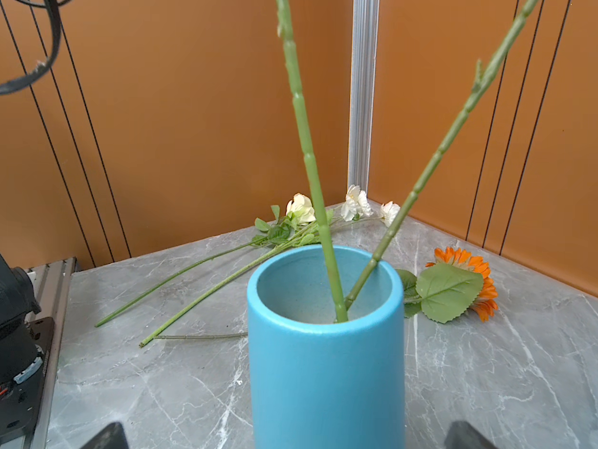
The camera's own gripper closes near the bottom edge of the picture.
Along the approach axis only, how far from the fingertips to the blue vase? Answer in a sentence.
For the fingertips to be even with the blue vase, the arm must advance 3.1 cm.
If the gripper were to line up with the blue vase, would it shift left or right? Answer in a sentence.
In this image, the blue vase sits on the gripper's right.
